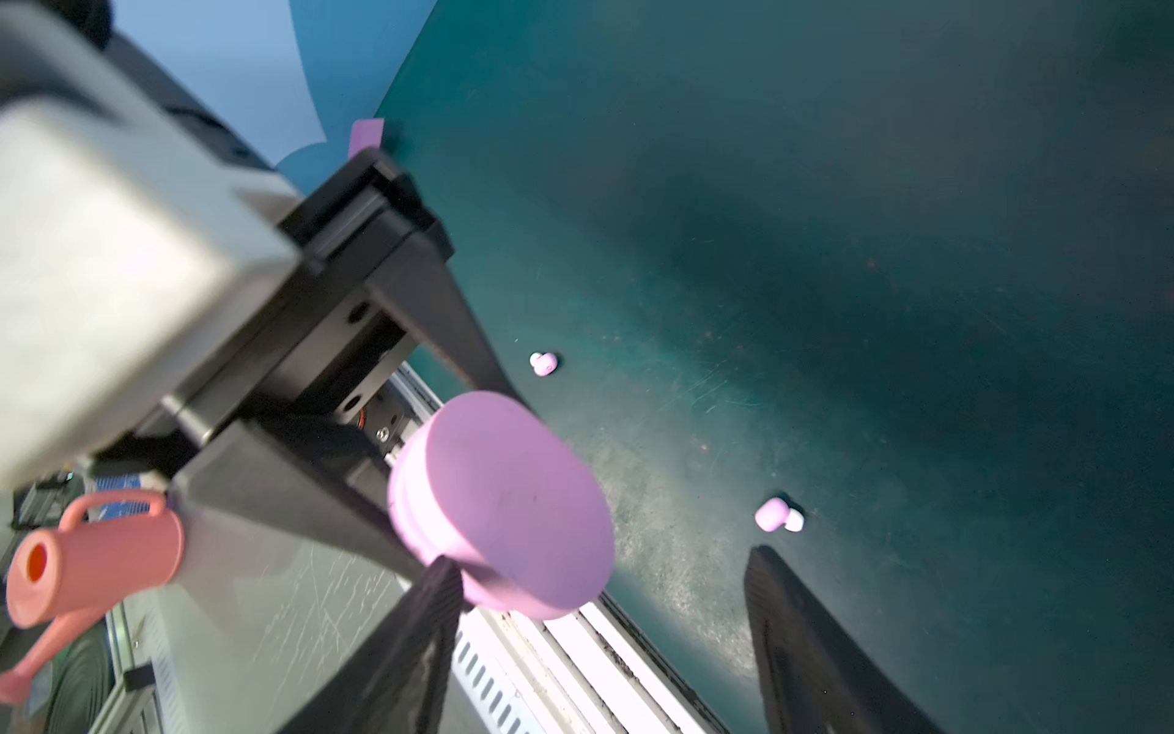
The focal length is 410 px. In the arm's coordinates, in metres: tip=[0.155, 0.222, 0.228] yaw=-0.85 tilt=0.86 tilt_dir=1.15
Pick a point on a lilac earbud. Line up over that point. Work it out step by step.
Lilac earbud: pixel (544, 363)
Where the gripper would land: (591, 567)
Gap right in the picture ~ -0.141 m
Gap up in the picture ~ 0.104 m
Picture right, in the arm's axes = (cos(yaw), sin(yaw)) = (cos(-0.85), sin(-0.85)) = (0.660, -0.751)
Picture up, in the arm's axes = (-sin(yaw), cos(yaw)) = (0.751, 0.660)
Move = gap right * picture right + gap up * picture up = -0.141 * (0.660, -0.751) + 0.104 * (0.751, 0.660) = (-0.015, 0.175) m
New position = tip + move = (0.155, 0.222) + (-0.015, 0.175) = (0.140, 0.397) m
Distance to move = sqrt((-0.015)**2 + 0.175**2) = 0.176 m
Lined up before moving (within 0.02 m)? 0.176 >= 0.02, so no
